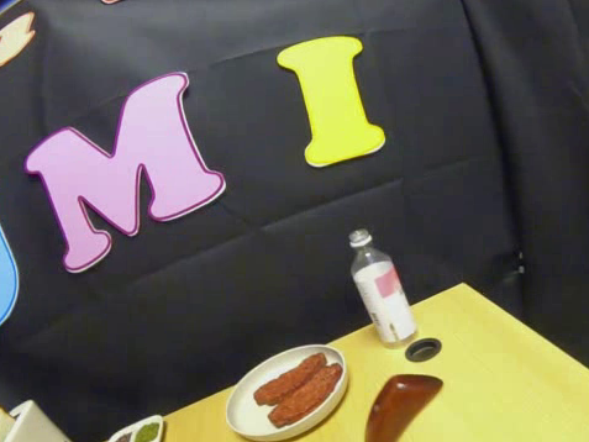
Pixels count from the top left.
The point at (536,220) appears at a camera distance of seventy-seven centimetres.
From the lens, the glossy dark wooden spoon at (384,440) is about eighteen centimetres away.
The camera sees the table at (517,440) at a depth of twenty-seven centimetres.
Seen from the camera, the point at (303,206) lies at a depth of seventy-seven centimetres.
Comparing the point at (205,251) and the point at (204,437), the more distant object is the point at (205,251).
